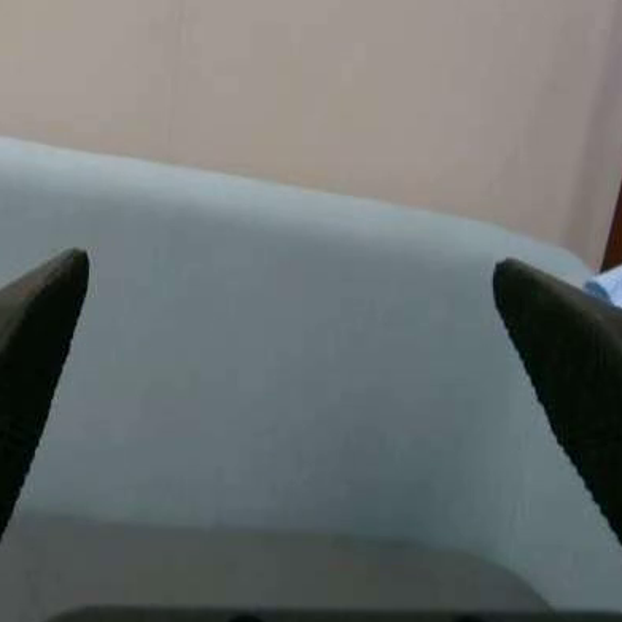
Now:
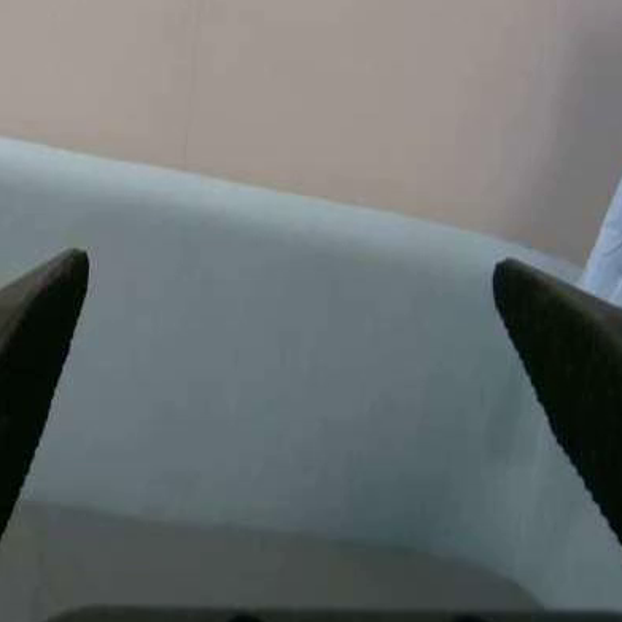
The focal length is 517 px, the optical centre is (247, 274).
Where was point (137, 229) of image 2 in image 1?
[128, 225]
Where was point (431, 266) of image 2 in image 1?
[430, 259]
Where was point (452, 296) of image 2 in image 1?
[450, 289]
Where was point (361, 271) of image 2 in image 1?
[359, 265]
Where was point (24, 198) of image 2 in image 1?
[8, 194]
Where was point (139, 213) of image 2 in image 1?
[129, 209]
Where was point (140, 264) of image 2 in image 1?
[131, 262]
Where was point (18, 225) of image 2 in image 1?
[2, 222]
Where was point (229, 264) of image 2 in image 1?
[224, 260]
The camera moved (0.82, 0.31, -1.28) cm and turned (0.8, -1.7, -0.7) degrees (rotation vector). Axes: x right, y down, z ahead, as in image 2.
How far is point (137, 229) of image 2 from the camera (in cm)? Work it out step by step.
In image 1: (128, 225)
Lens distortion: small, but non-square pixels can throw off triangulation
Depth ≈ 40.1 cm
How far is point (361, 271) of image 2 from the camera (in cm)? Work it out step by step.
In image 1: (359, 265)
Lens distortion: small
Without the rotation = (359, 265) rotated by (-0.8, 1.7, 0.7) degrees = (375, 274)
Shift in x = 375 − 361 = 14 px
Pixels from centre = 375 − 247 = 128 px
Depth = (focal length × move right − pixels from centre × move ahead) / shift = (517 × 0.82 − 128 × (-1.28)) / 14 = (423.94 − (-163.84)) / 14 = 587.78 / 14 = 42.0 cm
